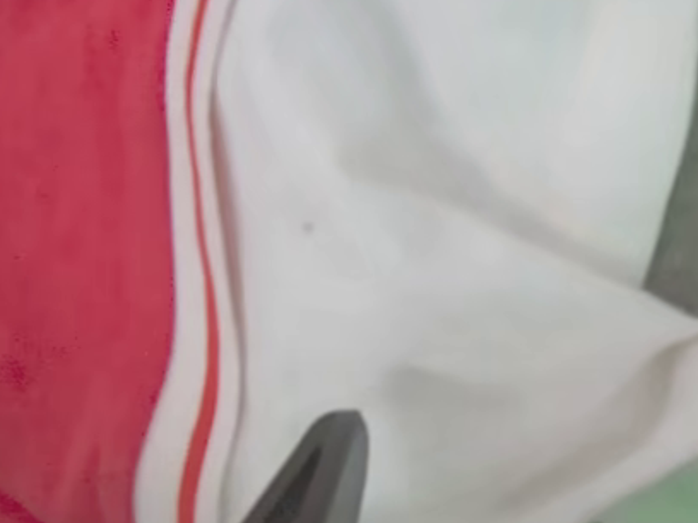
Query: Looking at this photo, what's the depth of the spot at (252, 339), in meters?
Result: I'd estimate 0.144 meters.
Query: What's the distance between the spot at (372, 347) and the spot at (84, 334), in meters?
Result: Roughly 0.065 meters.
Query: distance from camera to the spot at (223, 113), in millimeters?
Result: I'd say 143 millimeters.
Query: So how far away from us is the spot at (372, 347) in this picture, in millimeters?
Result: The camera is 129 millimeters from the spot at (372, 347).
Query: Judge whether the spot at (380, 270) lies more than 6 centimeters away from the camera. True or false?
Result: true
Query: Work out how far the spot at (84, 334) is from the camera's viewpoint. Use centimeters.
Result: 16.9 centimeters, roughly.
